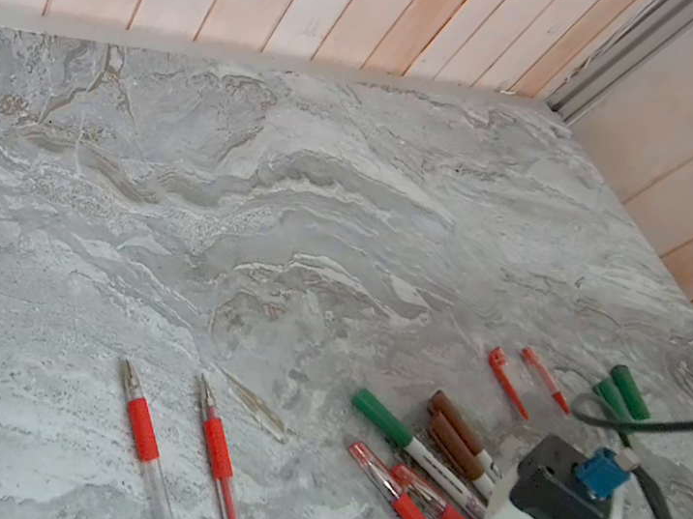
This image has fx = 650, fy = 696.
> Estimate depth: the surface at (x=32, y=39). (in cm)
42.4 centimetres.
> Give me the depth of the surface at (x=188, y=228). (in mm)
431 millimetres.
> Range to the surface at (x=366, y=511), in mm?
411 millimetres.
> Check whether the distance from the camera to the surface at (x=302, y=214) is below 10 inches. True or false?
False.
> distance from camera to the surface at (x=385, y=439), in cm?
45.1 centimetres.
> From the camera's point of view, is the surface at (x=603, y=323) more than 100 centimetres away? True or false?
False.
